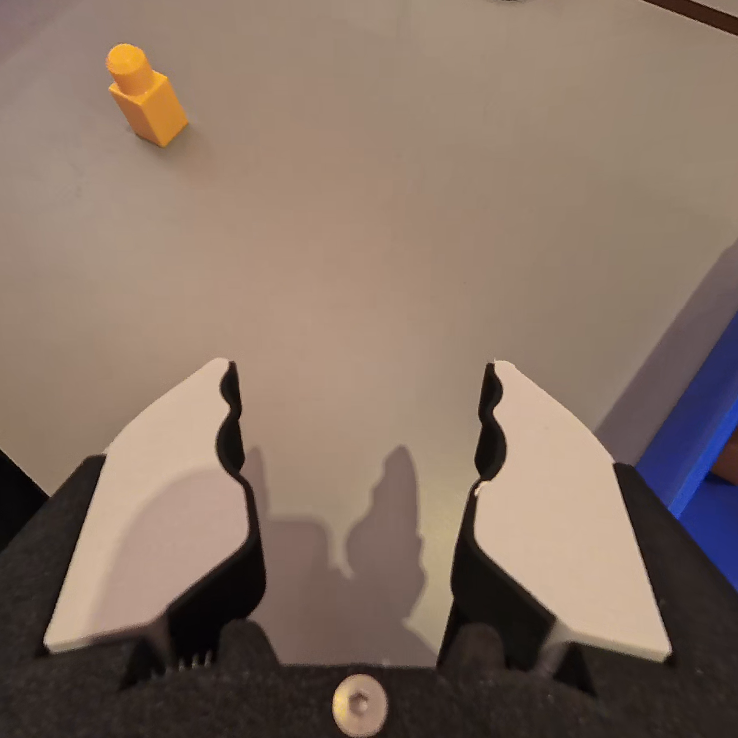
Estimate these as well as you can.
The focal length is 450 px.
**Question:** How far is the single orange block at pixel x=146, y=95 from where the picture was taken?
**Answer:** about 0.331 meters

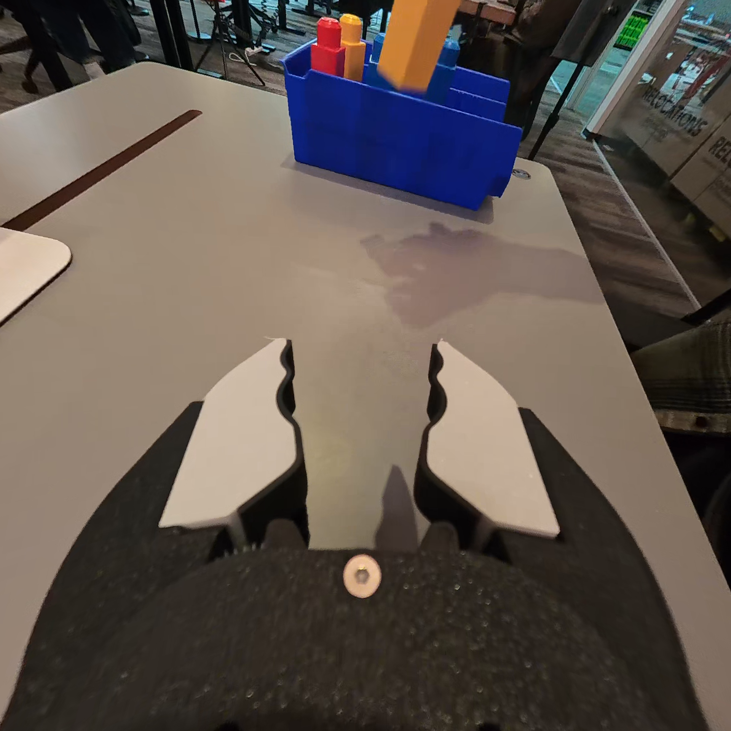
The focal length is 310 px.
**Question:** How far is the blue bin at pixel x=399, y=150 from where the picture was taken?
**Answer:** about 0.383 meters

